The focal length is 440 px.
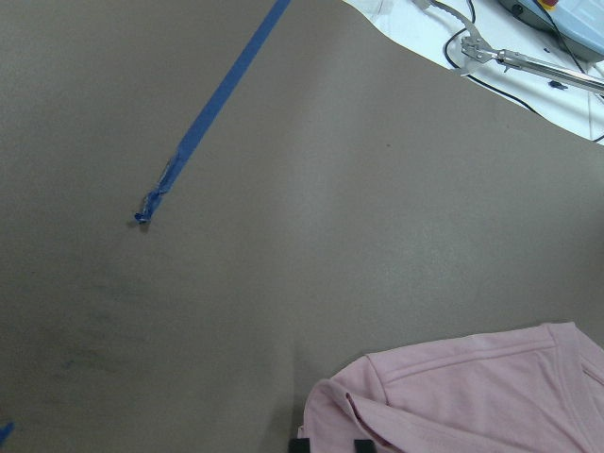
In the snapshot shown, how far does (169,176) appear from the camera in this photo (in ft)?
0.844

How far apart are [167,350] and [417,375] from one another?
0.135m

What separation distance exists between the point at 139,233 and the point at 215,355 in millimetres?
77

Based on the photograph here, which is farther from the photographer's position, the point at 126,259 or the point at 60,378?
the point at 126,259

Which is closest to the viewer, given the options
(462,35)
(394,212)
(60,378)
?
(60,378)

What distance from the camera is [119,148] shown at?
0.840ft

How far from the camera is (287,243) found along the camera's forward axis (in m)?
0.259

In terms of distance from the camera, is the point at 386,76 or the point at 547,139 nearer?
the point at 386,76

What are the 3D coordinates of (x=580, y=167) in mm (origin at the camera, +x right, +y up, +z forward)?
(239, 53, 375)

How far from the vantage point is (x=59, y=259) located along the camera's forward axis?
21.8 centimetres

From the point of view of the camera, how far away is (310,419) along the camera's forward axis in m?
0.210

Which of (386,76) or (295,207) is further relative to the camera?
(386,76)

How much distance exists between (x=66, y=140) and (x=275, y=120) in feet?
0.421

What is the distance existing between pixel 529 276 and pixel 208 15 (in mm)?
299

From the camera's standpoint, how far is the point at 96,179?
0.797ft

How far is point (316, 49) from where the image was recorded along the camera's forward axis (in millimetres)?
346

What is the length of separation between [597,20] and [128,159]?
74.6cm

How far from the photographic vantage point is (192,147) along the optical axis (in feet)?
0.889

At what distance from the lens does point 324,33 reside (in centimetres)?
35.7

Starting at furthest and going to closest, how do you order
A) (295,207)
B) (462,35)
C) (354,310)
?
(462,35) → (295,207) → (354,310)

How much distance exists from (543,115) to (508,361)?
0.431m

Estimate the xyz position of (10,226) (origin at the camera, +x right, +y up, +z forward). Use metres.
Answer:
(-0.145, 0.002, 0.218)

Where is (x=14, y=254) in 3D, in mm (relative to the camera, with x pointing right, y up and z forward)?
(-140, -12, 213)
